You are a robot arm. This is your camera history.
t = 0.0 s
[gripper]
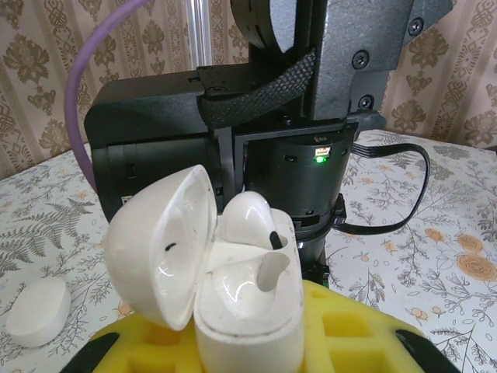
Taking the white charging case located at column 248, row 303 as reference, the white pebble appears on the left side in the photo.
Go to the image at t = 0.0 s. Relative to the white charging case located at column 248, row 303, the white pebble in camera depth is farther.
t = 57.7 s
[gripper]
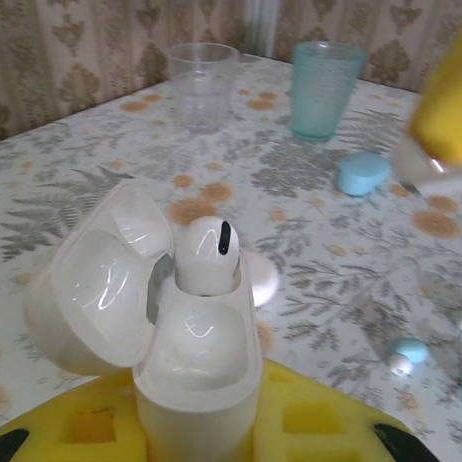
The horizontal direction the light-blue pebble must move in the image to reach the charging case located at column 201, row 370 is left.
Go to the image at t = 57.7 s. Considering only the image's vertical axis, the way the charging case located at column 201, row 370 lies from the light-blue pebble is down.
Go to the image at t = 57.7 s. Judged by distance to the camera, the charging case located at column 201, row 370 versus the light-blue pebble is closer.
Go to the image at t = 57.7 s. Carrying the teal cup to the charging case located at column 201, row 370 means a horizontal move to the left in the frame.
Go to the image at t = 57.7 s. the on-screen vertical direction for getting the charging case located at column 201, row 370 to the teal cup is up
